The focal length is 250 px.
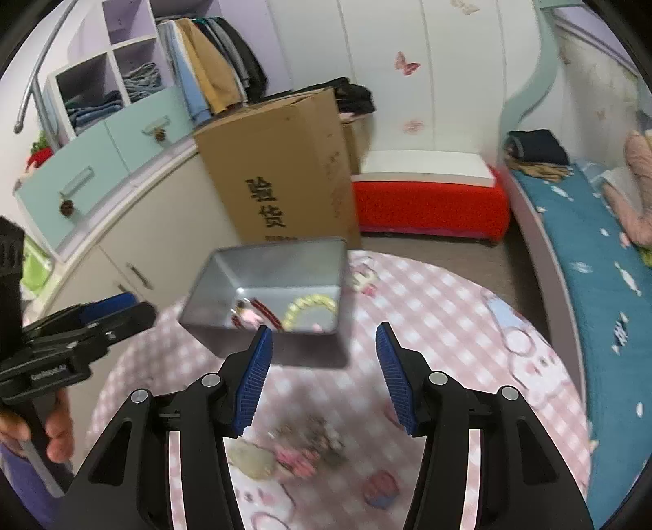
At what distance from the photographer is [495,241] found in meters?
1.10

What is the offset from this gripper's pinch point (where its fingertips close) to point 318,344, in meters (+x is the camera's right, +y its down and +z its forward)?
(-0.004, 0.016, 0.045)

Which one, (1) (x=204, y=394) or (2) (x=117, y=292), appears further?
(2) (x=117, y=292)

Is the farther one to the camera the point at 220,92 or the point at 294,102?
the point at 220,92

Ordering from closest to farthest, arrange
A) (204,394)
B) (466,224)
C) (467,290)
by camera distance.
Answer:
(204,394) → (467,290) → (466,224)

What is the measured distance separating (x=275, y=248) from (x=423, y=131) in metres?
1.31

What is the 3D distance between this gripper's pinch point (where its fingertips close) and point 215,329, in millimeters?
103

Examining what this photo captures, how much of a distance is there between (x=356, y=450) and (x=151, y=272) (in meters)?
0.81

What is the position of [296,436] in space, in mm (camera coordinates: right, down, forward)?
(-21, 134, 173)

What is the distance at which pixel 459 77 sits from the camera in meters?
0.83

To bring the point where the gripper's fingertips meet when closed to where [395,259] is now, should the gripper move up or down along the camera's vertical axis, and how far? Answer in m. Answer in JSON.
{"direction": "up", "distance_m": 0.049}

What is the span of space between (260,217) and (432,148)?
1.01 meters

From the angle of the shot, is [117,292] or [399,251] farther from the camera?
[399,251]

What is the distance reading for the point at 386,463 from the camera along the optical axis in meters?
0.14

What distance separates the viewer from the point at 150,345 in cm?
27.1

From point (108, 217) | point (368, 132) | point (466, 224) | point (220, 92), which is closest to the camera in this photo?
point (108, 217)

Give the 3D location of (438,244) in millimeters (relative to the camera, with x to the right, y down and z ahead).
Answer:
(628, -144, 1246)

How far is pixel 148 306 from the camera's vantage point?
0.14m

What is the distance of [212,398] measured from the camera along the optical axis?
0.220 feet

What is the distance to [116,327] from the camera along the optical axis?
0.363 feet

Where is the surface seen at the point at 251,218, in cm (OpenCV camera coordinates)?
(-28.5, -21.4, 97.8)

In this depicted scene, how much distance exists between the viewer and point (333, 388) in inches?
7.79

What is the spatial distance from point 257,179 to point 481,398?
87.8 cm

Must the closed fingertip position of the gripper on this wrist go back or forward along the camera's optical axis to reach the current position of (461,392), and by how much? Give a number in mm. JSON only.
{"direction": "back", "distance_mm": 65}

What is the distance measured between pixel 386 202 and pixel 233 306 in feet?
3.37

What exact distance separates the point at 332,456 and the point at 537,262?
96.6cm

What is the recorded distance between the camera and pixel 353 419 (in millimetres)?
175
